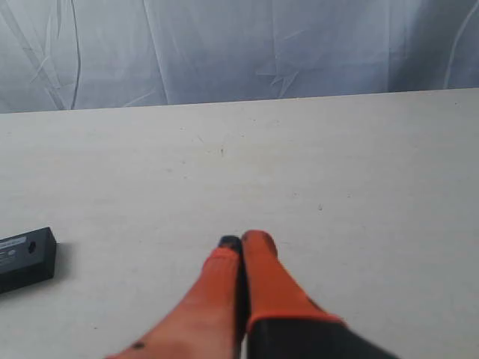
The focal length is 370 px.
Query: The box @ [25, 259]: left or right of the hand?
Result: Pretty sure it's left.
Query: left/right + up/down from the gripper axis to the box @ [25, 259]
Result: The gripper should go 199 mm left and 132 mm down.
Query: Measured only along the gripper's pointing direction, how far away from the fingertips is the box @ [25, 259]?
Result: Roughly 197 mm.
